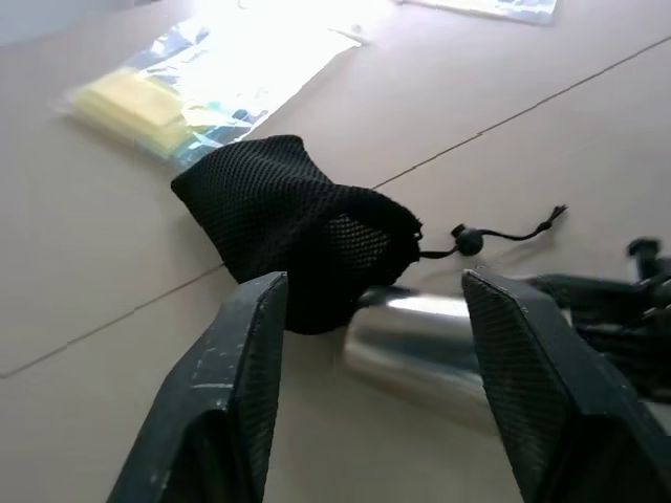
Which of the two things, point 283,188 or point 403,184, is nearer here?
point 283,188

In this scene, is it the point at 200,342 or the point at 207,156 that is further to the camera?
the point at 207,156

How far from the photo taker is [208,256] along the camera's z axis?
0.822 feet

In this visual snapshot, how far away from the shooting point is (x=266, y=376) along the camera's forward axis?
0.07m

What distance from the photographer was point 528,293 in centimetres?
7.9

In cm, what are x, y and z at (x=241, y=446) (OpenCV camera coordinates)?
(-1.4, 3.0, 6.2)

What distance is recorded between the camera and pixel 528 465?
0.07 metres

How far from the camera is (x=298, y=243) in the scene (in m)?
0.19

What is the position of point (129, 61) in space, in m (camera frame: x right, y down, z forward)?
(-0.206, -0.192, 0.406)

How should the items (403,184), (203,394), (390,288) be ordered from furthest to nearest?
(403,184) → (390,288) → (203,394)

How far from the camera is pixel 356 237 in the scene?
200 millimetres

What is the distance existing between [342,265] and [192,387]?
139 mm

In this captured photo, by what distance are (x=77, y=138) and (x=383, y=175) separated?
9.97 inches

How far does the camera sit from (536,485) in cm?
6.7

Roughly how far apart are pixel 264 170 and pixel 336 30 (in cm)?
27.6

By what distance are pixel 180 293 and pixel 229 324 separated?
17.7 centimetres

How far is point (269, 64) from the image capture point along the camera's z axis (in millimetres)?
387

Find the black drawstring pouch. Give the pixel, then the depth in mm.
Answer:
(299, 224), 189 mm
